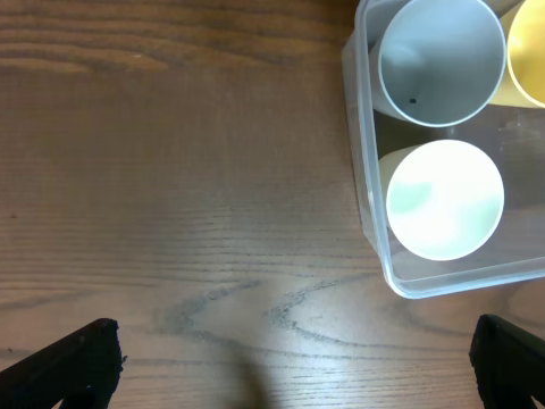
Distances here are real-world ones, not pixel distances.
How far does the point at [28, 232] sit from the point at [135, 295]?

I'd say 102 millimetres.

What's the length of the vector from the point at [273, 99] to the point at [218, 239]?

Close to 125 millimetres.

Distance of the point at [28, 232] from the lens?

That's 314 millimetres.

How far away from the viewer does the point at [135, 295] sit?

The camera is 327 millimetres from the point at [135, 295].

Distance, the point at [305, 59] to the point at [157, 360]?

They're about 293 millimetres apart.

